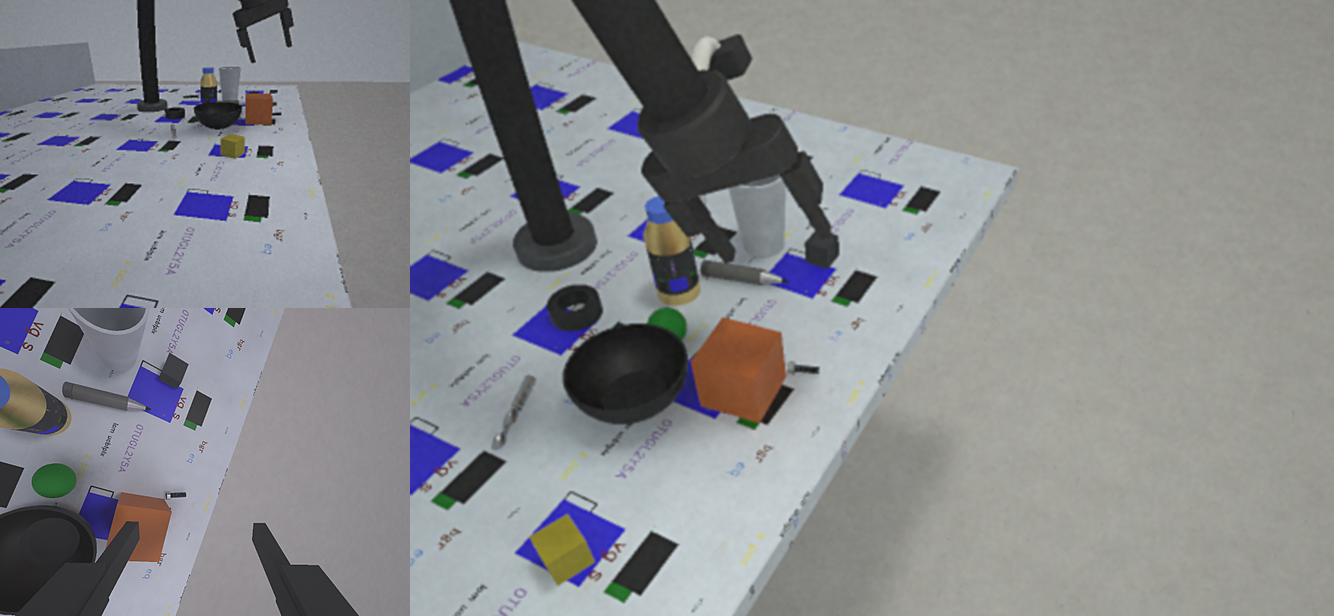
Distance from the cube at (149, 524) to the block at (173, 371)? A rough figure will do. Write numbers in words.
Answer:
Twenty centimetres.
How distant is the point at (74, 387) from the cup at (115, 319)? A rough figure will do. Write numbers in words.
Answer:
Nine centimetres.
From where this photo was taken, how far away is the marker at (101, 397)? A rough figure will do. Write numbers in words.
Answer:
Twenty-two centimetres.
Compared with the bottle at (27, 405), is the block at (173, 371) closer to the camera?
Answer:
No.
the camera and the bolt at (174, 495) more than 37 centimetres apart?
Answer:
No.
